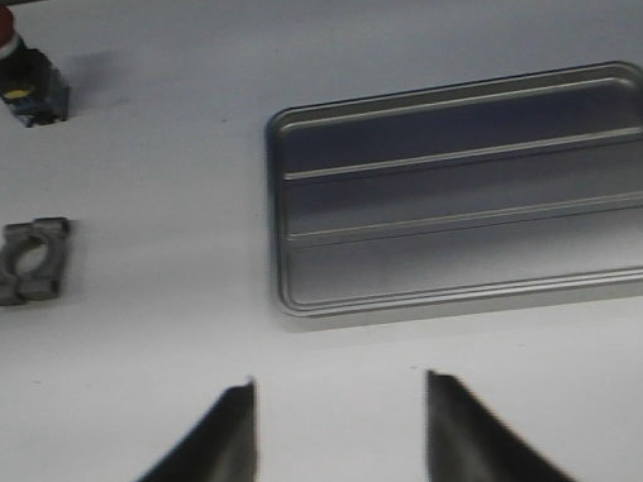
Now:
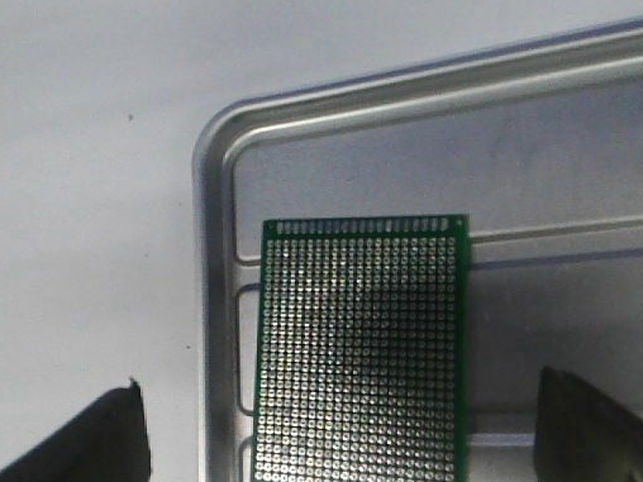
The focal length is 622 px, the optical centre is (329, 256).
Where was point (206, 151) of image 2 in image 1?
[272, 129]
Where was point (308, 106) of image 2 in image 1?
[321, 113]
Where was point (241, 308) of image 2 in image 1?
[285, 196]
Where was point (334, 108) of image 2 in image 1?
[333, 114]
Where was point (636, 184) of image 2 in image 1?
[462, 142]
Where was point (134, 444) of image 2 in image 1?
on the gripper
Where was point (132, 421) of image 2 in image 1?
on the gripper
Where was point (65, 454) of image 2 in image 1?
on the gripper
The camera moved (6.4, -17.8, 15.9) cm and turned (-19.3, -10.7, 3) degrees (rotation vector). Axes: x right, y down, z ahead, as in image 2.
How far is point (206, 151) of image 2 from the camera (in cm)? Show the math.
Same point in image 1: (272, 129)
Lens distortion: small
With the camera's turn undone = (272, 129) rotated by (19.3, 10.7, -3) degrees = (376, -115)
Disparity in y = -115 - 151 = -266 px
Pixels from centre = -115 - 256 = -371 px
Depth = (focal length × move down - pixels from centre × move ahead) / disparity = (622 × (-17.8) - (-371) × 15.9) / (-266) = (-11071.6 - (-5898.9)) / (-266) = -5172.7 / (-266) = 19.4 cm
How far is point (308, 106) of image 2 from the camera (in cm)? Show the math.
Same point in image 1: (321, 113)
Lens distortion: small
With the camera's turn undone = (321, 113) rotated by (19.3, 10.7, -3) degrees = (432, -144)
Disparity in y = -144 - 106 = -250 px
Pixels from centre = -144 - 256 = -400 px
Depth = (focal length × move down - pixels from centre × move ahead) / disparity = (622 × (-17.8) - (-400) × 15.9) / (-250) = (-11071.6 - (-6360)) / (-250) = -4711.6 / (-250) = 18.8 cm
